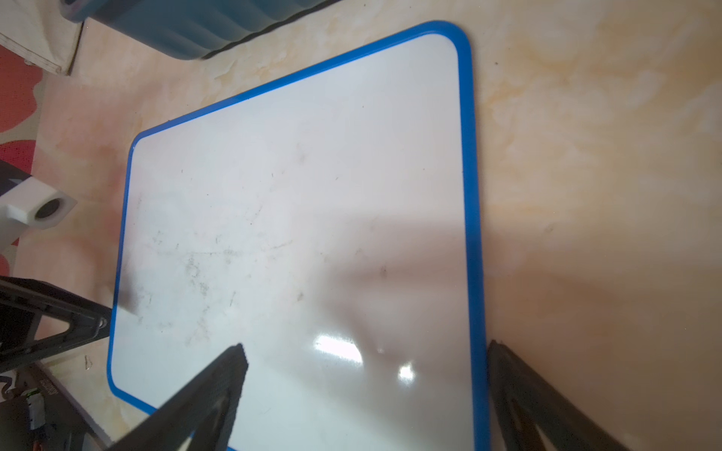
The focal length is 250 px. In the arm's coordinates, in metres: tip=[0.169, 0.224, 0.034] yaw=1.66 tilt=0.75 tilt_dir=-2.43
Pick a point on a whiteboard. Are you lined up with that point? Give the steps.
Whiteboard: at (302, 235)
Going straight down, the gripper lands at: (389, 343)
Error right in the image ≈ -0.053 m
Error up in the image ≈ 0.049 m
Image right, in the arm's axes = (cos(yaw), sin(yaw)) = (cos(1.66), sin(1.66)) = (-0.089, 0.996)
Image up, in the arm's axes = (-sin(yaw), cos(yaw)) = (-0.996, -0.089)
Move = error right × image right + error up × image up = -0.053 × (-0.089, 0.996) + 0.049 × (-0.996, -0.089) = (-0.044, -0.057) m
Goal = tip + move = (0.169, 0.224) + (-0.044, -0.057) = (0.125, 0.167) m
Length of the move = √((-0.044)² + (-0.057)²) = 0.072 m
Lined up (within 0.02 m)? 0.072 ≥ 0.02, so no
